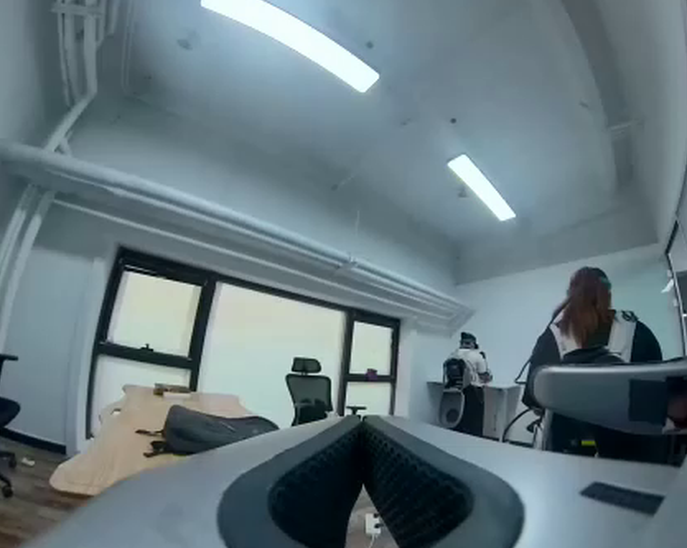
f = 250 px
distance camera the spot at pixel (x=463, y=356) 8.2ft
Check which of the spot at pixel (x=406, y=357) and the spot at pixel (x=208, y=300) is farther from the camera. the spot at pixel (x=406, y=357)
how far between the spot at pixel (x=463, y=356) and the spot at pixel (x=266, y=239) 7.7ft
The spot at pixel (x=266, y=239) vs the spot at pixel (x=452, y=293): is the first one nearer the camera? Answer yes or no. yes
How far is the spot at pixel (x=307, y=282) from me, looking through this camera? 8.2ft
